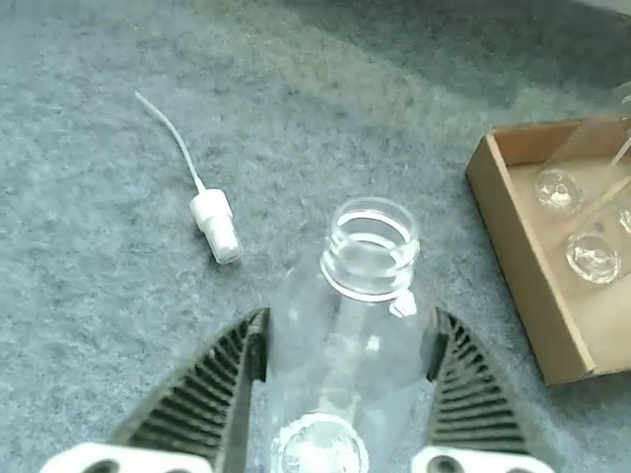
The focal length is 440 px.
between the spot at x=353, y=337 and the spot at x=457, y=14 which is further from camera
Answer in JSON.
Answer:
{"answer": "spot at x=457, y=14"}
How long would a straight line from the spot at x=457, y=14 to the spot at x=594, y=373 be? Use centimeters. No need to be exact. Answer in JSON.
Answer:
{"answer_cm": 32}
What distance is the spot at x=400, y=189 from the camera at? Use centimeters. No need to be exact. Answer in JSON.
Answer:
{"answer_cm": 31}
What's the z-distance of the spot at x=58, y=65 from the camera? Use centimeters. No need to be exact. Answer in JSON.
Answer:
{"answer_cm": 33}
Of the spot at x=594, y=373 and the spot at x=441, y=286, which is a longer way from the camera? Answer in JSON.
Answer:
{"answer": "spot at x=441, y=286"}
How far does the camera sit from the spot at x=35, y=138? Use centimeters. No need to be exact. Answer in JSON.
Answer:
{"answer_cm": 30}
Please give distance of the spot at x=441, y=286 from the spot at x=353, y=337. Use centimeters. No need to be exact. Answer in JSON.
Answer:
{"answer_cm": 19}
